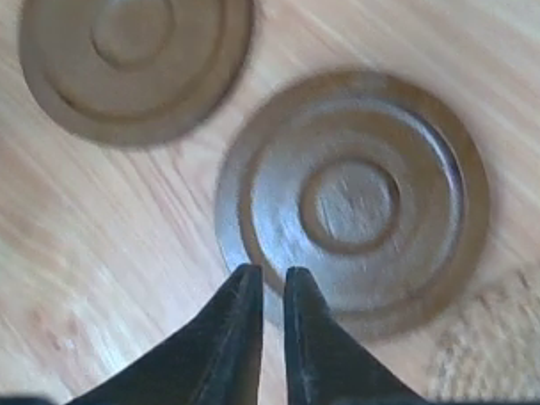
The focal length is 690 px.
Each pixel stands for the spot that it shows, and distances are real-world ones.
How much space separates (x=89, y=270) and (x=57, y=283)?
17 millimetres

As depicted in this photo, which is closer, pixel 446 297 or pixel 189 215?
pixel 446 297

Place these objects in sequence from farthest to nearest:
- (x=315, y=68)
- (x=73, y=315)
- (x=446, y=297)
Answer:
(x=73, y=315)
(x=315, y=68)
(x=446, y=297)

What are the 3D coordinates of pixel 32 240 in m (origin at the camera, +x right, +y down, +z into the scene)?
(-0.108, 0.017, 0.320)

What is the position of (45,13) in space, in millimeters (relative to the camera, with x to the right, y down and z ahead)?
(-102, -86, 316)

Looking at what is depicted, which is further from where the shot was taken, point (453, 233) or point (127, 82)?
point (127, 82)

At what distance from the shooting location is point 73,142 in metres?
0.318

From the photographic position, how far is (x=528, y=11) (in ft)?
0.876

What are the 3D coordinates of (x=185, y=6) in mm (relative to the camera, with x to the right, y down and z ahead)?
(-36, -85, 299)

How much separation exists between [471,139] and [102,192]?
162 millimetres

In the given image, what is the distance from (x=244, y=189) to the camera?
0.940 feet

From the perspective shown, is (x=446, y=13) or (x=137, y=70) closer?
(x=446, y=13)

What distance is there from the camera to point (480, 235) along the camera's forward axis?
258mm

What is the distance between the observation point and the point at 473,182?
259 millimetres

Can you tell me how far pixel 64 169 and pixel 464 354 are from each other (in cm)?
19.1

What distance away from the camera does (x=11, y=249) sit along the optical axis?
32.3 centimetres

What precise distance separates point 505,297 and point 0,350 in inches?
8.77

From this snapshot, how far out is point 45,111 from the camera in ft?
1.019

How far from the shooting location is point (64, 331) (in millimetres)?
312

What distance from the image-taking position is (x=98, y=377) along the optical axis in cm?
30.6

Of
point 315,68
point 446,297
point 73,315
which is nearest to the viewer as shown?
point 446,297

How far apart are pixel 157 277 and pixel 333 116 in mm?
103

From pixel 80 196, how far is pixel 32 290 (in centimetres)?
4.8
